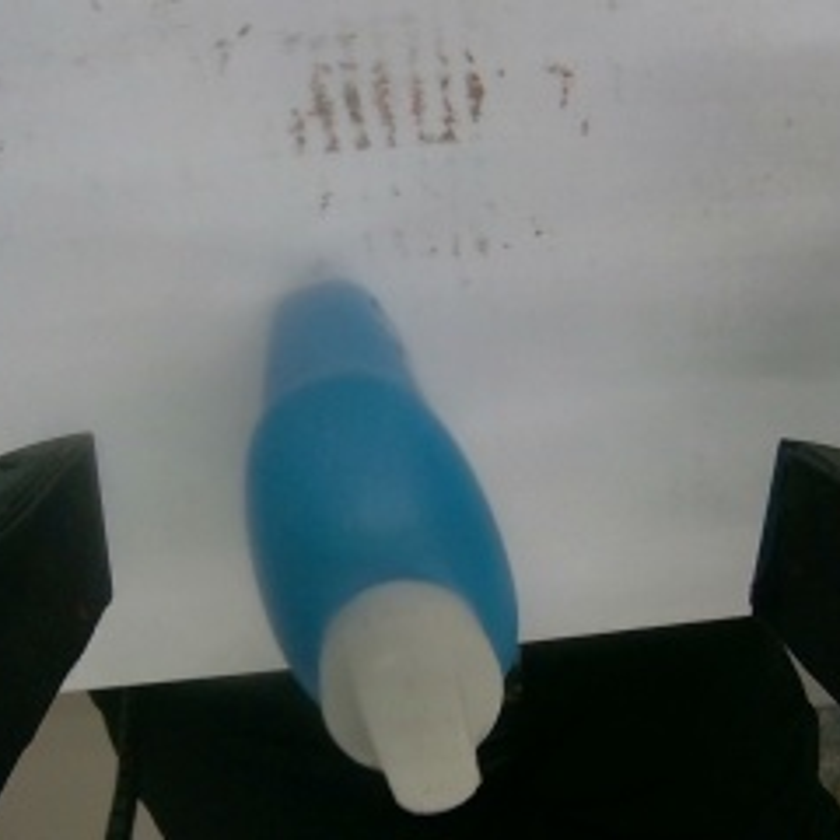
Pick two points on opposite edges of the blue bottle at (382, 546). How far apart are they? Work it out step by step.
Actual size ≈ 5.7 cm
Opposite edges: (265, 593), (489, 504)
Size in the image = √((489 - 265)² + (593 - 504)²) = 241 px
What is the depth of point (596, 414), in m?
0.340
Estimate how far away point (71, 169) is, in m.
0.284
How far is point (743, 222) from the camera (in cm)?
31.5
